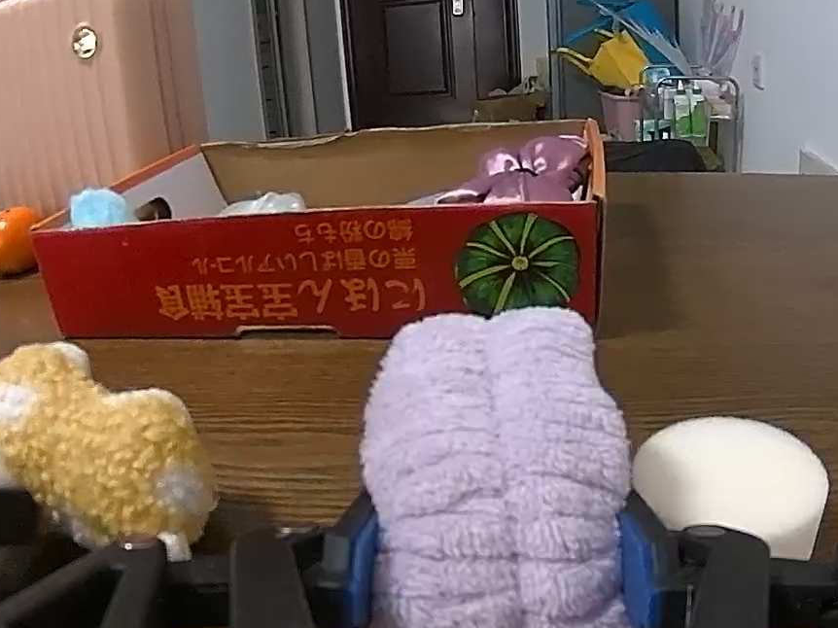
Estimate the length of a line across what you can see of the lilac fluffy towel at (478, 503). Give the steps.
Physical size ≈ 4.4 cm
Endpoints: (376, 508), (625, 496)
Size in pixels = sqrt((625 - 376)^2 + (508 - 496)^2) = 249 px
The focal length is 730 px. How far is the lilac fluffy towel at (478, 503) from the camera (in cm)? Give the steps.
Distance from the camera = focal length * physical size / size in pixels = 730 * 4.4 / 249 = 12.9 cm
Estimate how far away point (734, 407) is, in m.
0.295
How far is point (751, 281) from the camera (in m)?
0.415
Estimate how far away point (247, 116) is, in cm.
327.4
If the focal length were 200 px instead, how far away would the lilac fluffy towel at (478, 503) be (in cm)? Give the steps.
Distance from the camera = focal length * physical size / size in pixels = 200 * 4.4 / 249 = 3.5 cm
